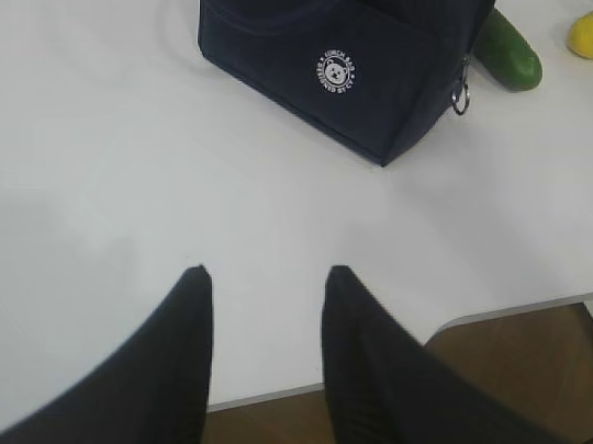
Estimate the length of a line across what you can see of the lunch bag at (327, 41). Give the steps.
Actual size ≈ 23.8 cm
Edge pixels: (199, 41), (473, 41)
Size in the image = 473 − 199 = 274 px
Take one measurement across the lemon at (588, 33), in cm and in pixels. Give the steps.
Actual size ≈ 4.2 cm
Edge pixels: (588, 14), (588, 58)
Size in the image = 58 − 14 = 44 px
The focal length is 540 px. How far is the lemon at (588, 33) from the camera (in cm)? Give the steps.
Depth = focal length × actual size / size in the image = 540 × 4.2 / 44 = 51.5 cm
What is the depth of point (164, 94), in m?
0.490
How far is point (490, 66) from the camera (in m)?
0.515
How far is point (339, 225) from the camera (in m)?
0.412
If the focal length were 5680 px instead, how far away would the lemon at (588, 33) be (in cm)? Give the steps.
Depth = focal length × actual size / size in the image = 5680 × 4.2 / 44 = 542.2 cm
